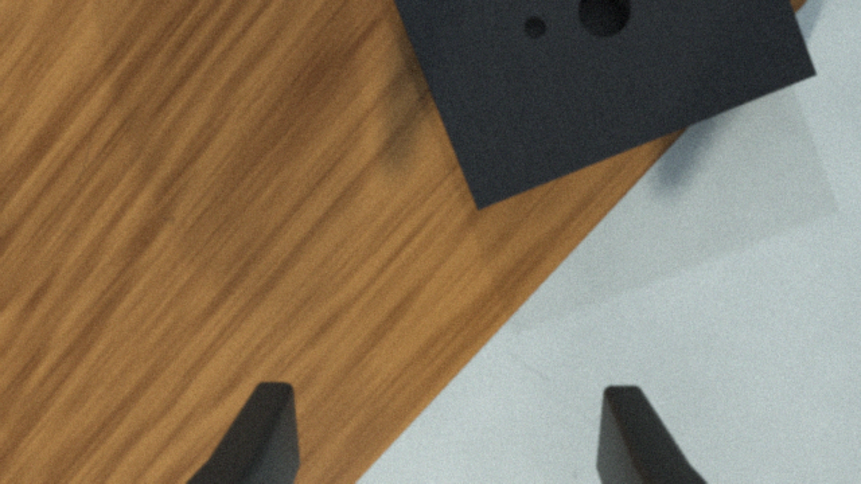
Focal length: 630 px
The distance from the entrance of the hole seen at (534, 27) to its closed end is 0.004 m.
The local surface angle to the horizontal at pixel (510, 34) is 0°.
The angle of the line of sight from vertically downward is 7°.
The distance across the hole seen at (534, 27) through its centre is 0.006 m.
